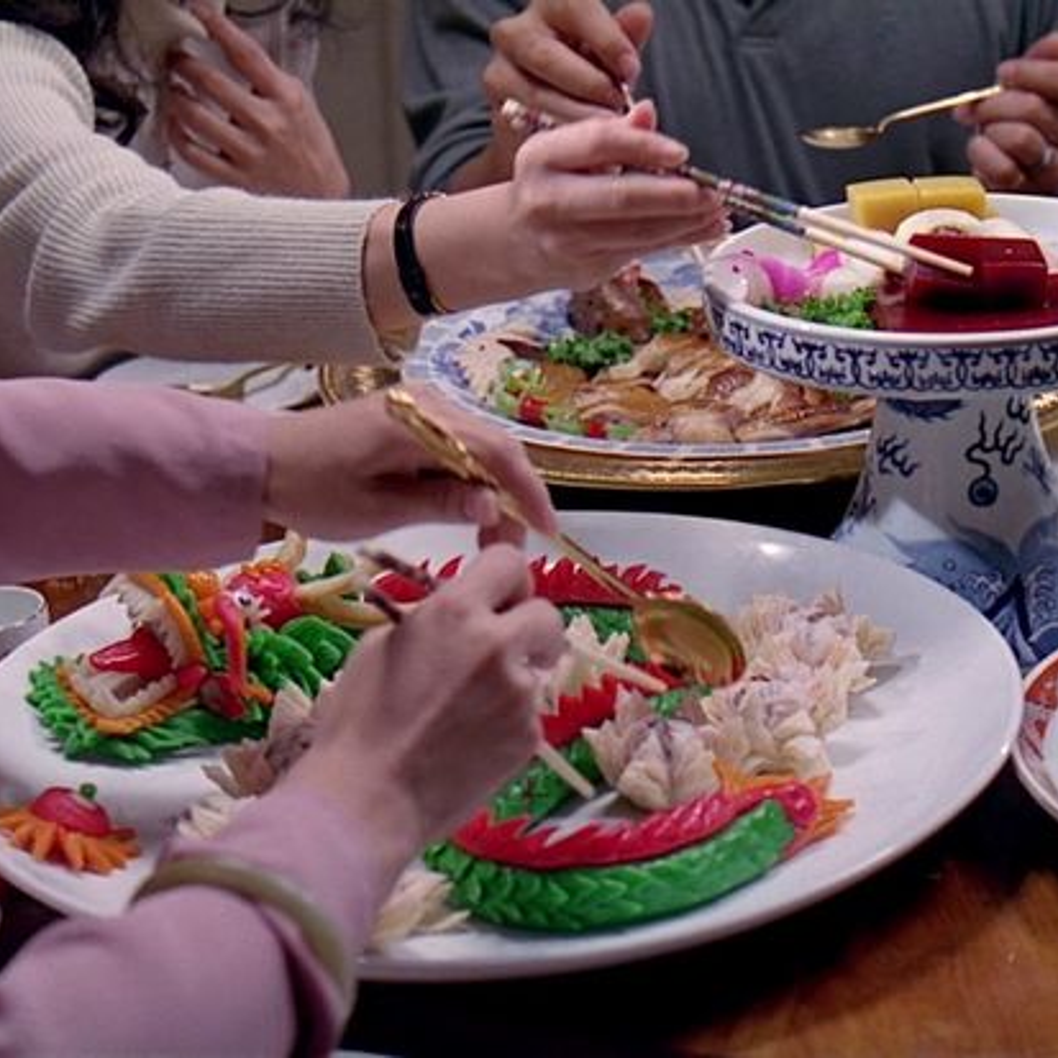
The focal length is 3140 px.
Prompt: Is the blue and white patterned bowl at column 967, row 349 less than 0.58 meters from the camera?
A. No
B. Yes
Response: A. No

Prompt: If I'm looking through this camera, how far away is the blue and white porcelain stand at column 974, row 436?
A. 1.36 meters
B. 2.97 meters
Response: A. 1.36 meters

Prompt: Looking at this photo, is point column 777, row 19 or point column 3, row 803 farther from where the picture was taken?
A. point column 777, row 19
B. point column 3, row 803
Response: A. point column 777, row 19

